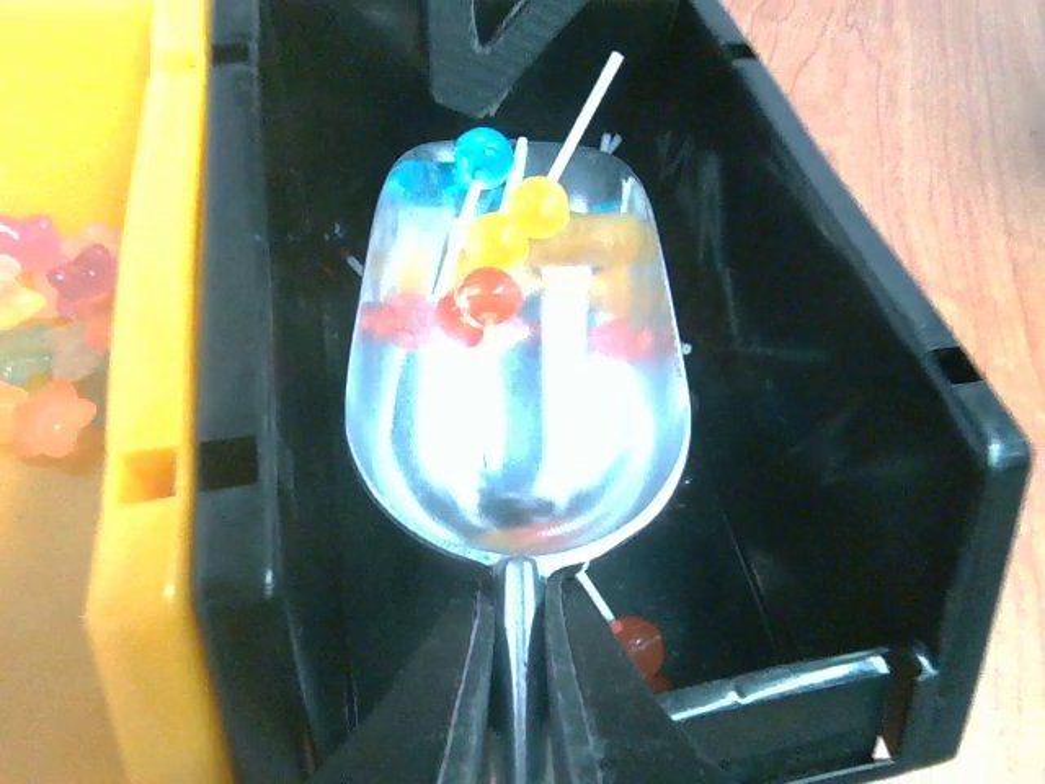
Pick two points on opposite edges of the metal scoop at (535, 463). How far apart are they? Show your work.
True size ~ 5.3 cm
Edge pixels: (356, 463), (683, 463)
Size in pixels = 683 - 356 = 327 px
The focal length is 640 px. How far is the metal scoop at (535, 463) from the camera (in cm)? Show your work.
Distance = focal length * true size / size in pixels = 640 * 5.3 / 327 = 10.4 cm
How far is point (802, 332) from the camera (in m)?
0.134
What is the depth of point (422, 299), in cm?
12.5
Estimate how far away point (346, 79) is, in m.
0.159
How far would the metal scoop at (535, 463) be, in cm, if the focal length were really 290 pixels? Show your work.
Distance = focal length * true size / size in pixels = 290 * 5.3 / 327 = 4.7 cm
